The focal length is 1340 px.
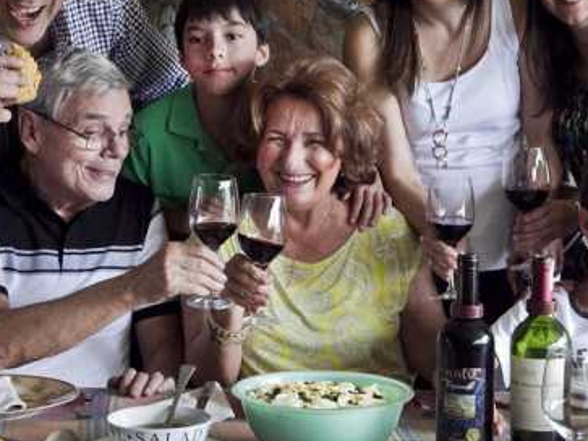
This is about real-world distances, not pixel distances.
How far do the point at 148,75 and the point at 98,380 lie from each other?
3.01ft

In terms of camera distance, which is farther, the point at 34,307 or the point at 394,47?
the point at 394,47

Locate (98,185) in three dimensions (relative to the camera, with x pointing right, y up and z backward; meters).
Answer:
(-0.38, 0.07, -2.58)

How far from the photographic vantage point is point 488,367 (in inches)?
64.9

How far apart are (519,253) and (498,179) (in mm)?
197

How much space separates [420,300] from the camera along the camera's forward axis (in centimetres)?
253

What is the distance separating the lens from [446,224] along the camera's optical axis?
2199 mm

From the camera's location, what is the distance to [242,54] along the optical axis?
2.92 m

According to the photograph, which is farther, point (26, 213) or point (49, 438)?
point (26, 213)

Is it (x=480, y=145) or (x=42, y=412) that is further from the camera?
(x=480, y=145)

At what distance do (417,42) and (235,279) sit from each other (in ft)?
2.72

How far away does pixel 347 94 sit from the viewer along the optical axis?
8.27 ft

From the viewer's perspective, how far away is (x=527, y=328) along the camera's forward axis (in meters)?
1.62

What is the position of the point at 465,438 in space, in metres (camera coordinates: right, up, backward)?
(0.21, -0.27, -1.65)

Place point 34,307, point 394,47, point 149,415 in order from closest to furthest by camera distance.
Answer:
1. point 149,415
2. point 34,307
3. point 394,47

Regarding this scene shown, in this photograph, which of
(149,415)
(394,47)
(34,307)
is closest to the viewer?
(149,415)

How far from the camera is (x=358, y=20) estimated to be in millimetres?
2898

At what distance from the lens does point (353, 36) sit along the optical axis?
2.88 meters

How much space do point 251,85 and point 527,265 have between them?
0.64m

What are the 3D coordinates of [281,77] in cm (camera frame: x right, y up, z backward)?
(-3, 27, -254)

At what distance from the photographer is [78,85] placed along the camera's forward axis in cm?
257

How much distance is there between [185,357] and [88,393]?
47 cm

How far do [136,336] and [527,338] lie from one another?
118 centimetres
